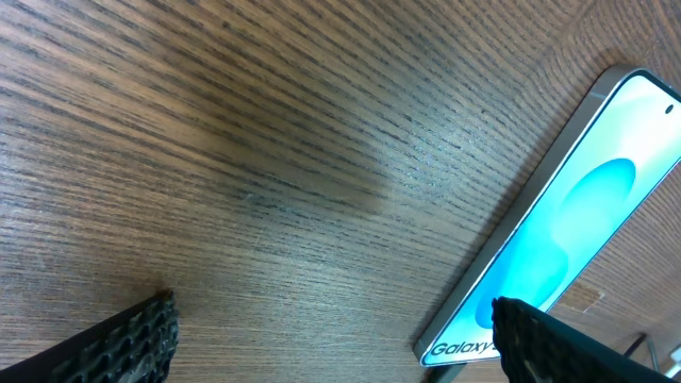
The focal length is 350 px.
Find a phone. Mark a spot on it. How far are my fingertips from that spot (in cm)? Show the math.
Where the fingertips would meet: pixel (337, 314), depth ≈ 9.5 cm
Phone: pixel (613, 154), depth ≈ 12.6 cm
Forward = object depth - fingertip depth = 12.6 - 9.5 = 3.1 cm
Right of the fingertips ≈ 10.2 cm
Down from the fingertips ≈ -4.8 cm
Distance = sqrt(forward^2 + right^2 + down^2) = sqrt(3.1^2 + 10.2^2 + (-4.8)^2) = 11.7 cm
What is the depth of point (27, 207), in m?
0.07
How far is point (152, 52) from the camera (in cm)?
6.5
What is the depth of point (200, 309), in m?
0.10
